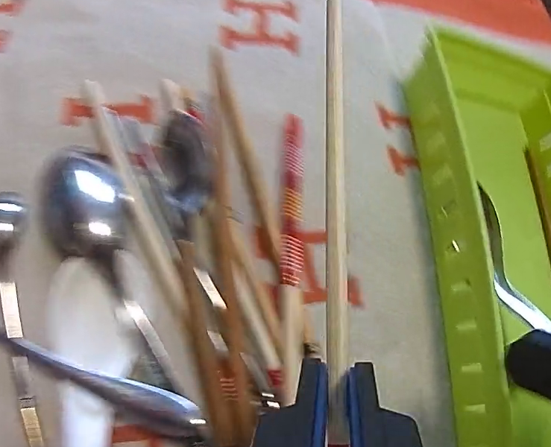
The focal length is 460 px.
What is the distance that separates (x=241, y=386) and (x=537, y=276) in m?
0.187

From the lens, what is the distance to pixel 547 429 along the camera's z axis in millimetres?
206

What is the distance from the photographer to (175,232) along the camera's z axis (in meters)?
0.192

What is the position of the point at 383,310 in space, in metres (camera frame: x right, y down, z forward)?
(0.050, 0.041, 0.208)

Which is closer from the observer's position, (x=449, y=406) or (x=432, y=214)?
(x=449, y=406)

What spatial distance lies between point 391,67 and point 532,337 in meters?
0.185

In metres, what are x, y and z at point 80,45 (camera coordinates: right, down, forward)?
(-0.105, -0.093, 0.214)

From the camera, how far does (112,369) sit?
16.3 cm

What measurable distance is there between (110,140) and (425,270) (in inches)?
6.50

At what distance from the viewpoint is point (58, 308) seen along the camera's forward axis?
0.162m

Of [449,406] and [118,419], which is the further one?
[449,406]

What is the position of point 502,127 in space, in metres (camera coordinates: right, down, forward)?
(0.151, -0.067, 0.277)

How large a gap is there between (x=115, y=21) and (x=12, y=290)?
0.488 ft

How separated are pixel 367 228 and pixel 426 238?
35mm

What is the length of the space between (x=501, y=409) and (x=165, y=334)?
141 mm

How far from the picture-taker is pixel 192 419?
16.1 cm

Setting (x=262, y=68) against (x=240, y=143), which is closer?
(x=240, y=143)

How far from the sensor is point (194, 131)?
20.0 centimetres

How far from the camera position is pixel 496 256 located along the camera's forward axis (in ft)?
0.746

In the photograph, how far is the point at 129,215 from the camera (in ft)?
0.628

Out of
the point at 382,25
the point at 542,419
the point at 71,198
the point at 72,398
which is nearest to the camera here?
the point at 72,398

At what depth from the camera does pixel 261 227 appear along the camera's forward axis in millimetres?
207

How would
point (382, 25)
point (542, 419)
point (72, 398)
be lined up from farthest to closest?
point (382, 25)
point (542, 419)
point (72, 398)
